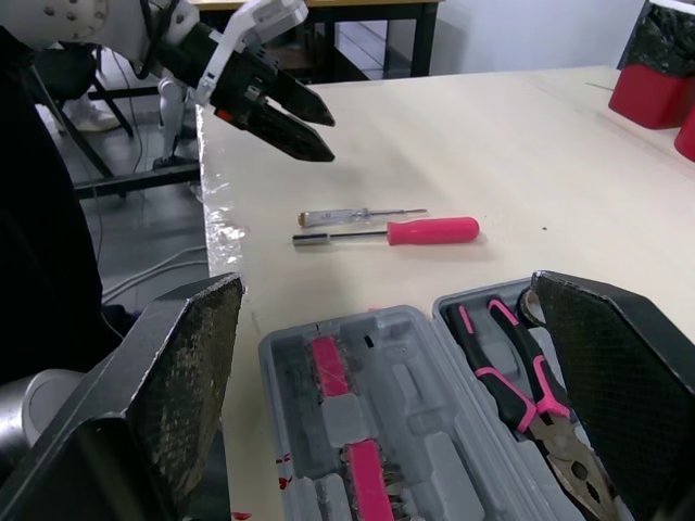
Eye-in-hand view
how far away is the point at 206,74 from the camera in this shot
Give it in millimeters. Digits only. 316
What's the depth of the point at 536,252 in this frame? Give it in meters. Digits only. 0.386
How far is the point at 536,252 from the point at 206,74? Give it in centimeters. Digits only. 31.6
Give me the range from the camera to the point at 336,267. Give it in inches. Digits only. 14.4
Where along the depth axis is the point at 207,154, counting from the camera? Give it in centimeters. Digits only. 51.0
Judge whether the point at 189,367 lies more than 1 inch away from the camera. Yes.
